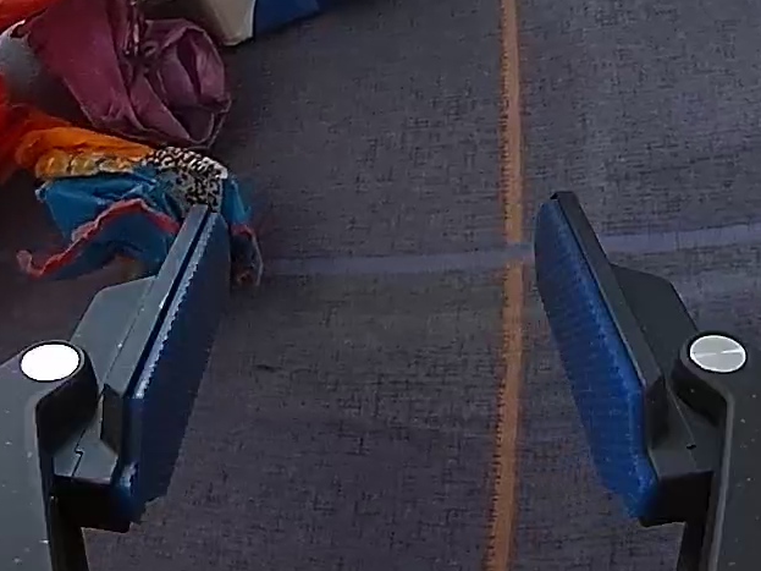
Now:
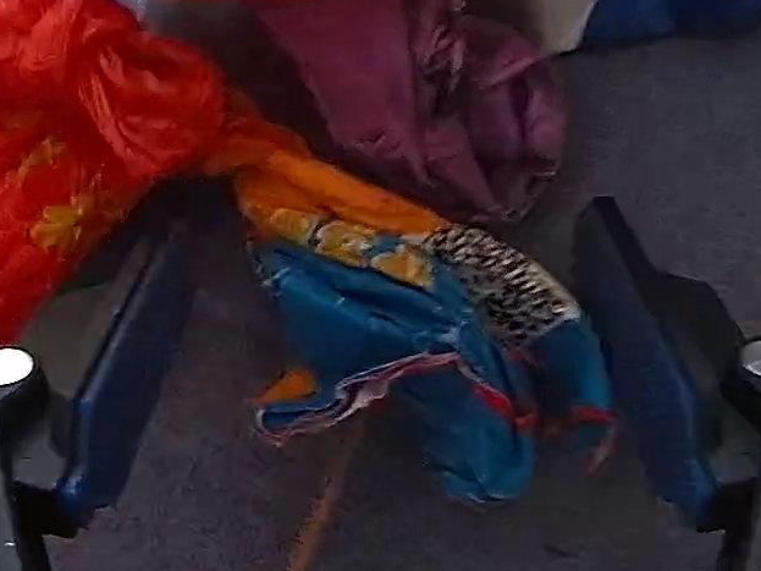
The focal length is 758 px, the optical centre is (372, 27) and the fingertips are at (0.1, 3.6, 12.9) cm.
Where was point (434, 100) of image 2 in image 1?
[133, 71]
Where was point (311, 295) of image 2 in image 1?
[64, 193]
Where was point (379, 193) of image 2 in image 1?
[113, 139]
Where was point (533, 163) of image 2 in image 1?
[212, 106]
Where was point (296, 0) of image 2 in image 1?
[35, 20]
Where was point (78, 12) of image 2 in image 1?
out of view
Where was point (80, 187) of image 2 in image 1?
out of view
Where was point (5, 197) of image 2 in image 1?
out of view
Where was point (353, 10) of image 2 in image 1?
[79, 26]
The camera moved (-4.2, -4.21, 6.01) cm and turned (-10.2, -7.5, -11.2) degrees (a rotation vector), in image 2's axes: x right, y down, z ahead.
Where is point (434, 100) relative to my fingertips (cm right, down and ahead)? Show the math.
In image 1: (133, 71)
Lens distortion: small
Without the rotation = (133, 71) rotated by (10.2, 7.5, 11.2) degrees = (245, -100)
Disparity in y = -100 - 100 = -200 px
Pixels from centre = -100 - 27 = -127 px
Depth = (focal length * move down - pixels from centre * move ahead) / disparity = (758 * (-4.21) - (-127) * 6.01) / (-200) = (-3191.18 - (-763.27)) / (-200) = -2427.91 / (-200) = 12.1 cm
Right of the camera = (x - centre x) * depth / focal length = (434 - 372) * 12.1 / 758 = 1.0 cm
Down from the camera = (y - centre y) * depth / focal length = (100 - 27) * 12.1 / 758 = 1.2 cm
From the fingertips = (right, down, depth) - fingertips = (1.0, 1.2, 12.1) - (0.1, 3.6, 12.9) = (0.9, -2.4, -0.8) cm
Between the fingers? no
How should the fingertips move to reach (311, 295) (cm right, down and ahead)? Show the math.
In image 1: (64, 193)
Lens distortion: noticeable, but triangulation still works here
Without the rotation = (64, 193) rotated by (10.2, 7.5, 11.2) degrees = (166, 3)
Disparity in y = 3 - 295 = -292 px
Pixels from centre = 3 - 27 = -24 px
Depth = (focal length * move down - pixels from centre * move ahead) / disparity = (758 * (-4.21) - (-24) * 6.01) / (-292) = (-3191.18 - (-144.24)) / (-292) = -3046.94 / (-292) = 10.4 cm
Right of the camera = (x - centre x) * depth / focal length = (311 - 372) * 10.4 / 758 = -0.8 cm
Down from the camera = (y - centre y) * depth / focal length = (295 - 27) * 10.4 / 758 = 3.7 cm
From the fingertips = (right, down, depth) - fingertips = (-0.8, 3.7, 10.4) - (0.1, 3.6, 12.9) = (-0.9, 0.1, -2.5) cm
Between the fingers? yes
